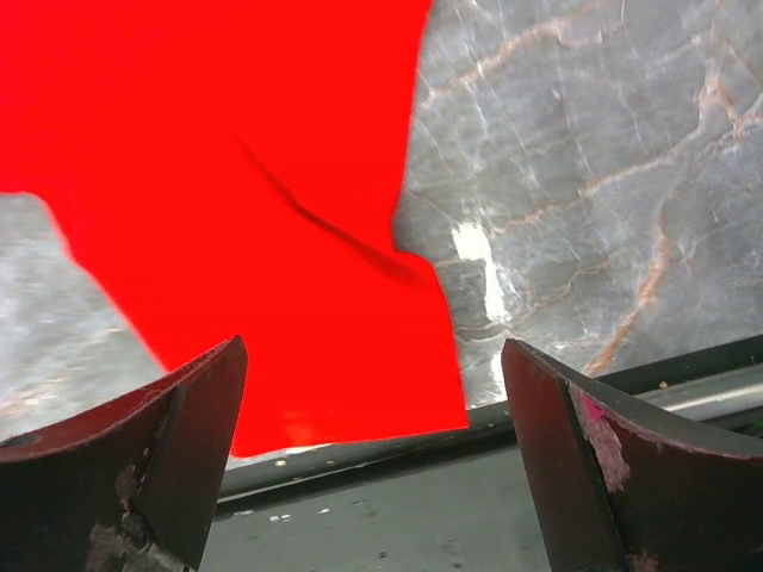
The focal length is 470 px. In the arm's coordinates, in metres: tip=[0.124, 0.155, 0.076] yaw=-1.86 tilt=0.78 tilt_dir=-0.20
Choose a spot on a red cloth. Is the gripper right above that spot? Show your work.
Red cloth: pixel (141, 106)
Where the gripper would land: (387, 317)
Gap right in the picture ≈ -0.113 m
Gap up in the picture ≈ 0.098 m
Picture right, in the arm's axes = (cos(yaw), sin(yaw)) = (cos(-1.86), sin(-1.86)) = (-0.285, -0.958)
Picture up, in the arm's axes = (-sin(yaw), cos(yaw)) = (0.958, -0.285)
Move = gap right × picture right + gap up × picture up = -0.113 × (-0.285, -0.958) + 0.098 × (0.958, -0.285) = (0.126, 0.080) m
Target = tip + move = (0.124, 0.155) + (0.126, 0.080) = (0.250, 0.235) m
Length of the move = √(0.126² + 0.080²) = 0.149 m
Lined up (within 0.02 m)? 0.149 ≥ 0.02, so no
